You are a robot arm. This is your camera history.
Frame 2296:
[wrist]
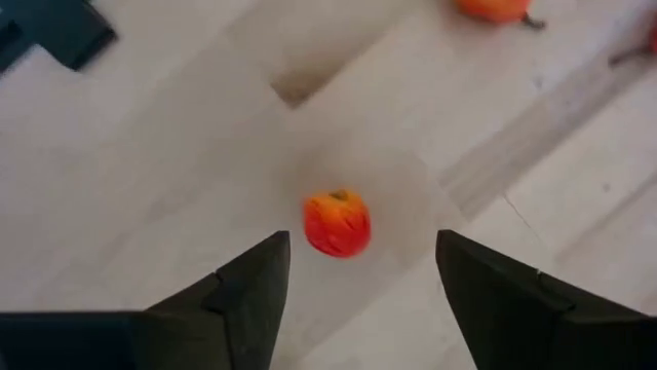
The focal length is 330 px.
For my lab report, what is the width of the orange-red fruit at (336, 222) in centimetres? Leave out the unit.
2.7

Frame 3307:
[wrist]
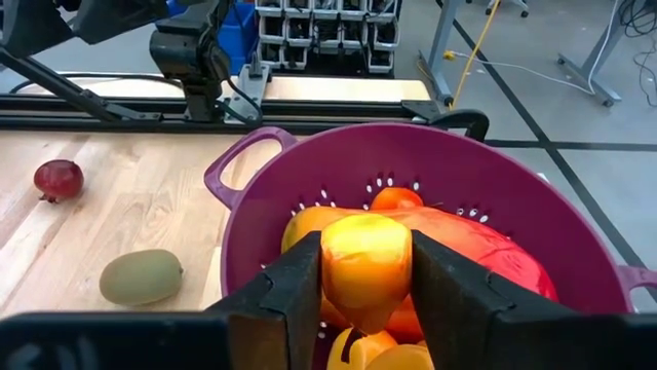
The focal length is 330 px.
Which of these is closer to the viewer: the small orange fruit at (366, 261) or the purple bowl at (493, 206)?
small orange fruit

